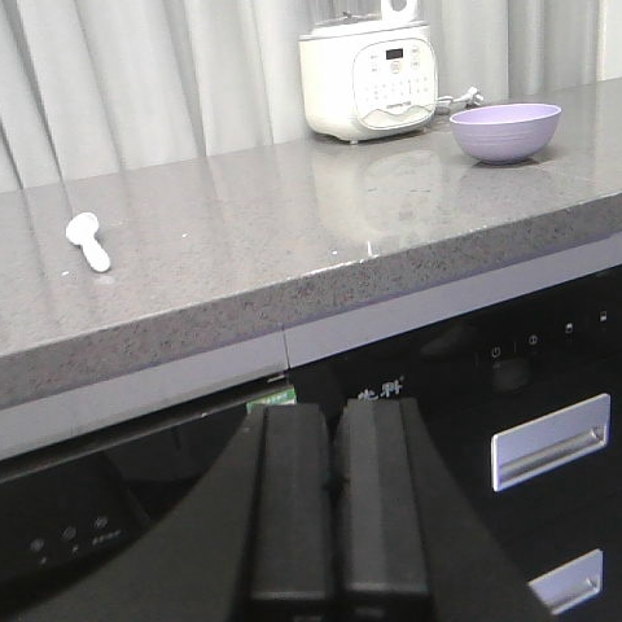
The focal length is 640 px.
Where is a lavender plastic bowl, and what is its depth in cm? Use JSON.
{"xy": [500, 135], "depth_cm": 76.5}
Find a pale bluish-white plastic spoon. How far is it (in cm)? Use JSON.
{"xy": [83, 226], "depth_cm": 69.7}
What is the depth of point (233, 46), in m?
1.086
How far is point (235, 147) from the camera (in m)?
1.133
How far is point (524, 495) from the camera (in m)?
0.757
